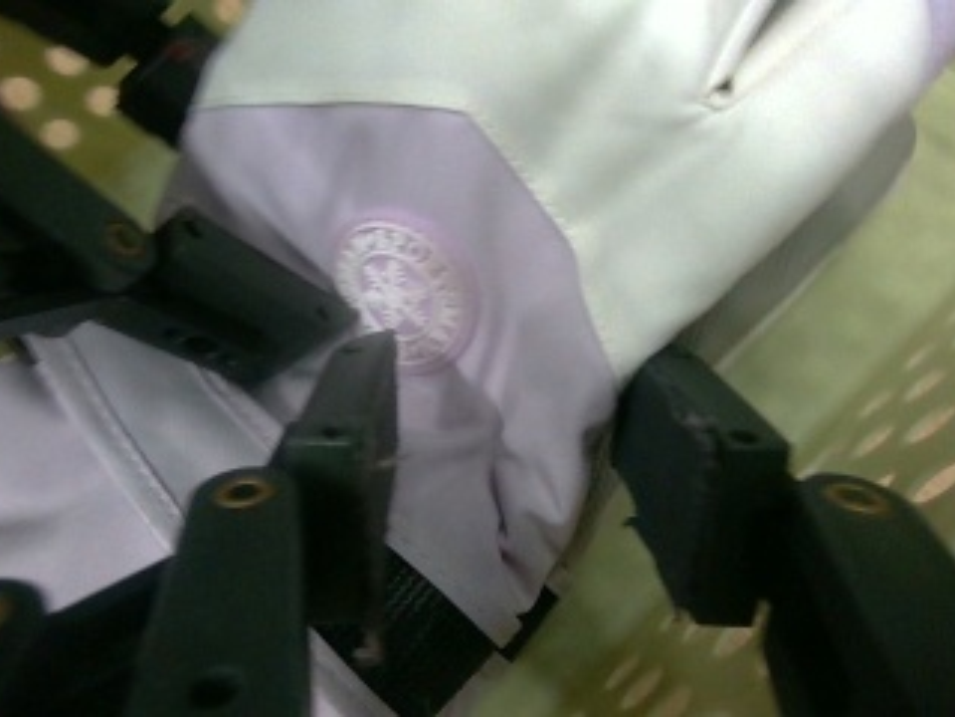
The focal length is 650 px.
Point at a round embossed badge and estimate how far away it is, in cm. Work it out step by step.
Location: (398, 276)
Opposite edges: (365, 327), (442, 256)
Apparent span = sqrt((442 - 365)^2 + (327 - 256)^2) = 105 px
Actual span: about 1.7 cm
Depth = focal length * actual span / apparent span = 650 * 1.7 / 105 = 10.5 cm
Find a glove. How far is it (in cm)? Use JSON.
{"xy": [526, 168], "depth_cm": 8.7}
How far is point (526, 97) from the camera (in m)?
0.085
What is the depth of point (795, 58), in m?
0.082
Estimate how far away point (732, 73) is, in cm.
8.2
